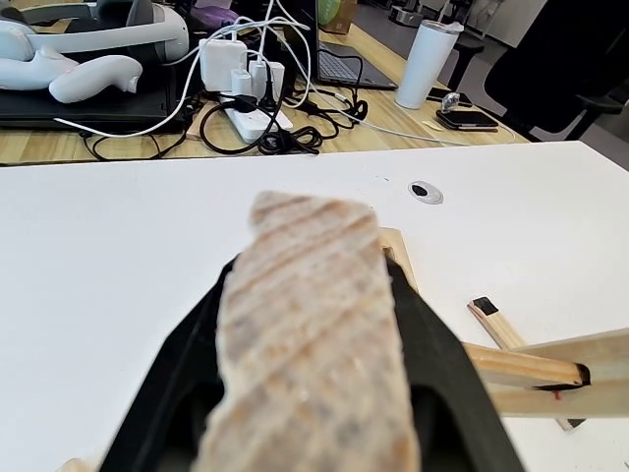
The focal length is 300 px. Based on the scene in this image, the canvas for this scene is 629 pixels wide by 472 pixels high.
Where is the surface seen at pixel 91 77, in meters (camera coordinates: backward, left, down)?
(-0.396, 0.295, -0.222)

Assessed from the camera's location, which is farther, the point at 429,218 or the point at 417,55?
the point at 417,55

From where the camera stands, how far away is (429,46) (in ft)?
2.128

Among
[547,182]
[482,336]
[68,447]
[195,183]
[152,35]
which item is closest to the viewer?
[68,447]

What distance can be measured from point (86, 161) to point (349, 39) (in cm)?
81.6

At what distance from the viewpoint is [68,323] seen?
0.230 metres

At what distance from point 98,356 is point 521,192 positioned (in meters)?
0.601

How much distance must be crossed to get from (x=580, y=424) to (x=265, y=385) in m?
0.333

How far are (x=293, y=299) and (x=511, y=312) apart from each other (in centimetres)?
34.2

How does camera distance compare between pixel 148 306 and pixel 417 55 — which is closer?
pixel 148 306

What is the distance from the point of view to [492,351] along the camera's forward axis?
4.66 inches

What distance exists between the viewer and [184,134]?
0.426 metres

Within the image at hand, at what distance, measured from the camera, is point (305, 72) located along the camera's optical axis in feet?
1.983

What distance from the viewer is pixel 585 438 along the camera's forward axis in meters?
0.249

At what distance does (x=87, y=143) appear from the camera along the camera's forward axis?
374 millimetres

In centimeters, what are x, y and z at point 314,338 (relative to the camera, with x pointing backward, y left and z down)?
(-6.3, 0.0, 2.0)

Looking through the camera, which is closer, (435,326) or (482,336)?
(435,326)

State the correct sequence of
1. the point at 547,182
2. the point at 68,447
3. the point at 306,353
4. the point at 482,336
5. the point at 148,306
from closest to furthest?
the point at 306,353 → the point at 68,447 → the point at 148,306 → the point at 482,336 → the point at 547,182

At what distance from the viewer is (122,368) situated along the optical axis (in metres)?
0.218

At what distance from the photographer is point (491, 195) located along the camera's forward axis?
18.59 inches

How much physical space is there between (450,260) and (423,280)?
0.059 meters

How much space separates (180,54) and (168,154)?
225mm

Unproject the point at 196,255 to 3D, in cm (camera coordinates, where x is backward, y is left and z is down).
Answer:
(-29.3, 11.5, 1.1)
